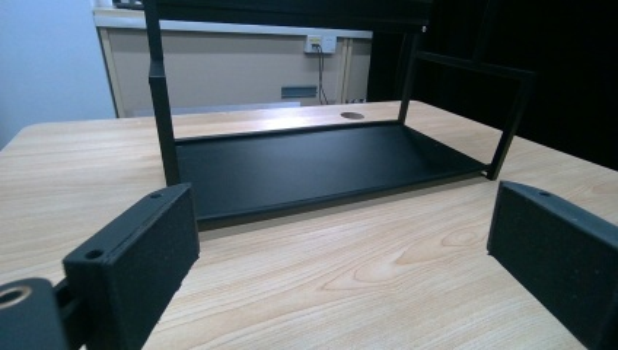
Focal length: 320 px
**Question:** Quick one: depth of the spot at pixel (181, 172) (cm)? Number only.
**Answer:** 35.5

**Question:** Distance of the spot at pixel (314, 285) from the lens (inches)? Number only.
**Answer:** 9.3

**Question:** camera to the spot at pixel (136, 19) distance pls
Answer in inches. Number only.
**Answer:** 51.2

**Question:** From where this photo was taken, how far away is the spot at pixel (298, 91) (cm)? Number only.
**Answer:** 178.2

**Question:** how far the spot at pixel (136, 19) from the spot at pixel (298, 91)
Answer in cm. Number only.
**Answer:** 83.0

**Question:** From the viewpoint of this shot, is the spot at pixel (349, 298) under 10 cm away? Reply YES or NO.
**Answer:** NO

